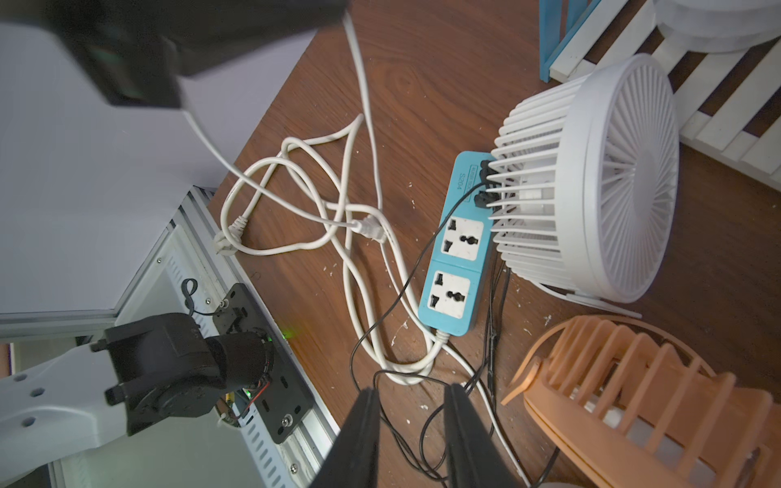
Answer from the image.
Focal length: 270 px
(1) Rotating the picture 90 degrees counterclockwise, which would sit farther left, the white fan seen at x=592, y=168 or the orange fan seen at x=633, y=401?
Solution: the white fan
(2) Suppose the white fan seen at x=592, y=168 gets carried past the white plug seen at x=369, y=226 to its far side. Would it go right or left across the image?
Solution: left
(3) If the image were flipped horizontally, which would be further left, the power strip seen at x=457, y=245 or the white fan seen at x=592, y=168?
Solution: the white fan
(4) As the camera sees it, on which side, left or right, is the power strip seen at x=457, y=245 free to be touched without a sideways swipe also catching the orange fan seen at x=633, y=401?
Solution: left
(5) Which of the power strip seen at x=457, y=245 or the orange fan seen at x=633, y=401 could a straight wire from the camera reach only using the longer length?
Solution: the power strip
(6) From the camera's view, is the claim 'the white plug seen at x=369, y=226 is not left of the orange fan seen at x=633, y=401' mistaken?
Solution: yes
